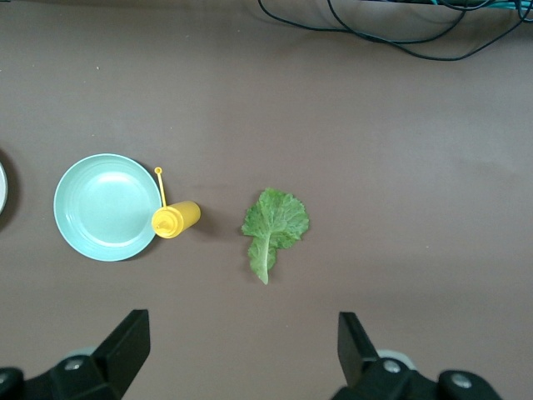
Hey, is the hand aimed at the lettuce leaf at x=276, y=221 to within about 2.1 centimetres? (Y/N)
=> N
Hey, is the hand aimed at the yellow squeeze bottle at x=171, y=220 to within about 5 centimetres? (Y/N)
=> N
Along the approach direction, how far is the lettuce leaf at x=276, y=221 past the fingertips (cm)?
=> 43.6 centimetres
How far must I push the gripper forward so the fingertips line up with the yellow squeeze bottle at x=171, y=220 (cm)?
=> 30.2 centimetres
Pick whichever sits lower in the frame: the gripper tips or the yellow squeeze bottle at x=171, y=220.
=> the gripper tips
